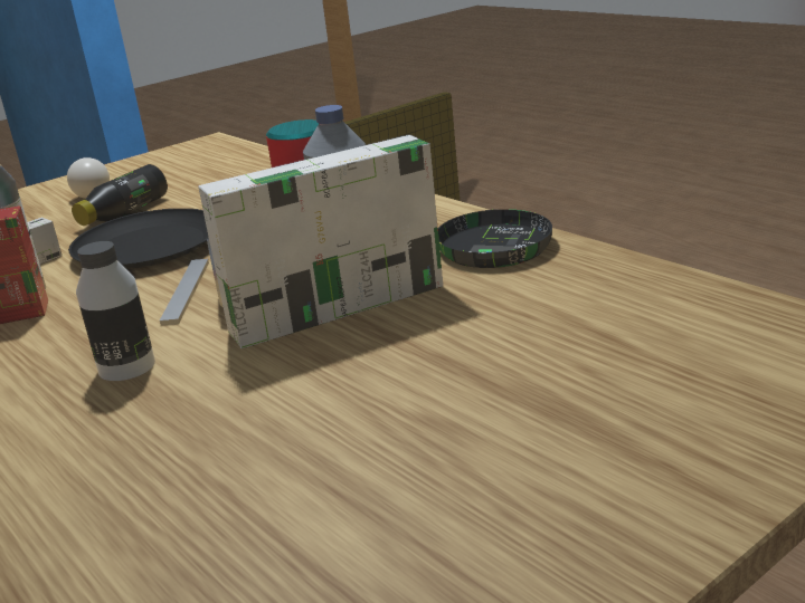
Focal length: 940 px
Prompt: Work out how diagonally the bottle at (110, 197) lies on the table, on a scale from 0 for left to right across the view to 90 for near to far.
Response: 60 degrees.

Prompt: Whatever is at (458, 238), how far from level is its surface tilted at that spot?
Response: 2 degrees.

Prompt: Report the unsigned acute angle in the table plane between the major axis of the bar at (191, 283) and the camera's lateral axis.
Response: 90 degrees.

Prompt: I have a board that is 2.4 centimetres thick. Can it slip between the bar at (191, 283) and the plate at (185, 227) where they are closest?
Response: No.

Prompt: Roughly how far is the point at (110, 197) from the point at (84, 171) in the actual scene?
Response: 11.7 centimetres.

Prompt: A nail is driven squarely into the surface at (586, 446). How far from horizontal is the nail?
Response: 90 degrees.

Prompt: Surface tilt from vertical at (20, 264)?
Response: 0 degrees.

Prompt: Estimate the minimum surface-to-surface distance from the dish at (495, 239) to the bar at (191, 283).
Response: 25.5 centimetres.

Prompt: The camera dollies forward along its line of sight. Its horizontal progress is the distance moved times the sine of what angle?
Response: 65 degrees.

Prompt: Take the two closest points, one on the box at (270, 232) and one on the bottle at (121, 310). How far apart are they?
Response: 7.2 centimetres.

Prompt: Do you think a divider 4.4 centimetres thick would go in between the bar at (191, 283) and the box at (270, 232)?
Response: Yes.

